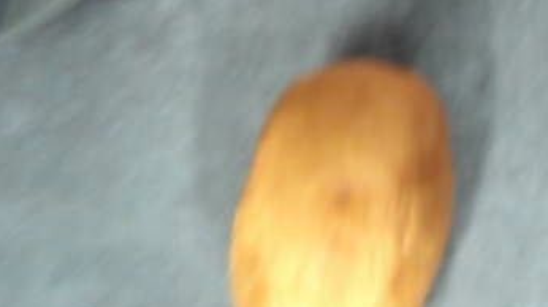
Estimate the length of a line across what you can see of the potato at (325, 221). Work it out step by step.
True span ≈ 5.7 cm
Edges: (241, 195), (440, 257)
Span in pixels = sqrt((440 - 241)^2 + (257 - 195)^2) = 208 px
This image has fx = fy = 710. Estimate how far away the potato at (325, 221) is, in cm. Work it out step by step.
Depth = focal length * true span / span in pixels = 710 * 5.7 / 208 = 19.5 cm
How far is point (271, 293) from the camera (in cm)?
18.8
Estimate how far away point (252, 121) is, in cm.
23.7
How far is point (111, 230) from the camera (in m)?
0.25
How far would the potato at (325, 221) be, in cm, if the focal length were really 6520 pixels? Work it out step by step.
Depth = focal length * true span / span in pixels = 6520 * 5.7 / 208 = 178.7 cm
